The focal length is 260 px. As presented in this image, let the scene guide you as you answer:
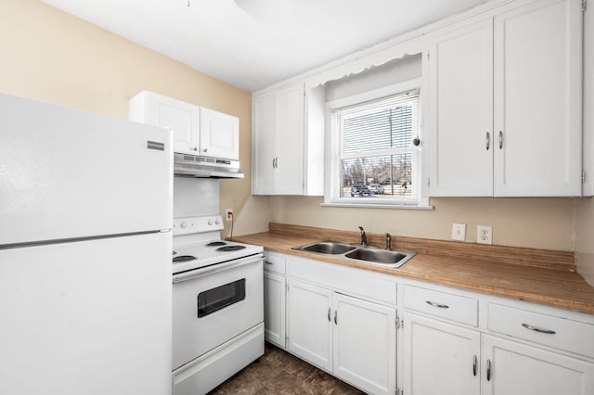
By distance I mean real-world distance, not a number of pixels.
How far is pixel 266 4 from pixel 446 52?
1197 millimetres

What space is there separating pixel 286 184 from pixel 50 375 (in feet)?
6.58

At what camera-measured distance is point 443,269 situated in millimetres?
1604

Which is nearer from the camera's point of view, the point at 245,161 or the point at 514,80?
the point at 514,80

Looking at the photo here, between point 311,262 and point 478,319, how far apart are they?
3.46 feet

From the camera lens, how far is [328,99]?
2674 mm

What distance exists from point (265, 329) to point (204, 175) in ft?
4.78

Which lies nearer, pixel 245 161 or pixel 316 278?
pixel 316 278

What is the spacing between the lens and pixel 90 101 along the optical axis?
181 cm

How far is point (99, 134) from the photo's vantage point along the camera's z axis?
1027 mm

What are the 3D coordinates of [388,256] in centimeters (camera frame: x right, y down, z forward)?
(75, 48, 213)

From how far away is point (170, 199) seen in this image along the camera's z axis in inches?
49.8

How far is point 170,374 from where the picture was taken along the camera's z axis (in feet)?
4.07

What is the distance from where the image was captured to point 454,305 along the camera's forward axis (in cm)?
139

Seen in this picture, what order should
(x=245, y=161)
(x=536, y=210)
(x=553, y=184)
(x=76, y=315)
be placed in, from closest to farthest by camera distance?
(x=76, y=315) → (x=553, y=184) → (x=536, y=210) → (x=245, y=161)

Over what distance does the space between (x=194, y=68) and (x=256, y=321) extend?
7.54ft

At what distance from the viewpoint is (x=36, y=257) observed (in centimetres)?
89

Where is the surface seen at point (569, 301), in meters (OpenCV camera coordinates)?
(1.16, 0.45, 1.12)

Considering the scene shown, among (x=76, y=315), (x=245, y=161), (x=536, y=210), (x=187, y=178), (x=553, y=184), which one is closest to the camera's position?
(x=76, y=315)

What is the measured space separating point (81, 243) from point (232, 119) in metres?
1.66

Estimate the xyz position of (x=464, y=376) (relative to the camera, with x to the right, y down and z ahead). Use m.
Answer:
(0.87, 0.94, 1.36)

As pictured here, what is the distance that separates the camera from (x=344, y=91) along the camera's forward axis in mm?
2561

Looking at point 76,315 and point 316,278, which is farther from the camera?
point 316,278
